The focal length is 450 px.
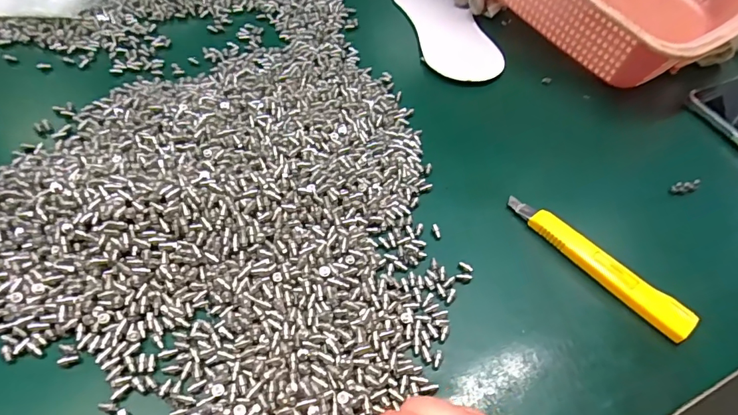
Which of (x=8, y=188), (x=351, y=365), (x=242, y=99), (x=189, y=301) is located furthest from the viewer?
(x=242, y=99)

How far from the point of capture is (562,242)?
0.30 metres

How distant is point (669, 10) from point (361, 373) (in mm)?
497

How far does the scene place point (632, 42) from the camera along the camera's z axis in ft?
1.22

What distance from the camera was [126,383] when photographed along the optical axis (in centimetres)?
23.2

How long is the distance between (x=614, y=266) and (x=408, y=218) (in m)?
0.14

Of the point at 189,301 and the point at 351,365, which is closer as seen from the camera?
the point at 351,365

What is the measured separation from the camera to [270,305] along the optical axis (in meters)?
0.26

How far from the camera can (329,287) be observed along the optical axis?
0.875ft

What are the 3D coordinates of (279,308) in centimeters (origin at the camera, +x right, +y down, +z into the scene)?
(-5.2, 5.8, 25.8)

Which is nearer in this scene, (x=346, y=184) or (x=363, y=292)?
(x=363, y=292)

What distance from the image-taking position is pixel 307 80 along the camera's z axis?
15.62 inches

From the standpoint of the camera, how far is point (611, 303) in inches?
11.12

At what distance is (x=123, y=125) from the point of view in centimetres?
34.4

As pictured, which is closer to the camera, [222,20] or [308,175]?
[308,175]

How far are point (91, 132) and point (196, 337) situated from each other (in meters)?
0.19

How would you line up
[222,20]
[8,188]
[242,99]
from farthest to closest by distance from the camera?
1. [222,20]
2. [242,99]
3. [8,188]

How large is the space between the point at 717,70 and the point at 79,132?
1.944 ft

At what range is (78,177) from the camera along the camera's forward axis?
287mm

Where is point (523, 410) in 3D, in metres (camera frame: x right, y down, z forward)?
(0.084, 0.110, 0.238)

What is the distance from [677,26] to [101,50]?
0.56 meters

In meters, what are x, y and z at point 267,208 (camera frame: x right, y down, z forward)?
(-0.065, 0.001, 0.291)

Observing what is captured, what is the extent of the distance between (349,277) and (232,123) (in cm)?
15.2
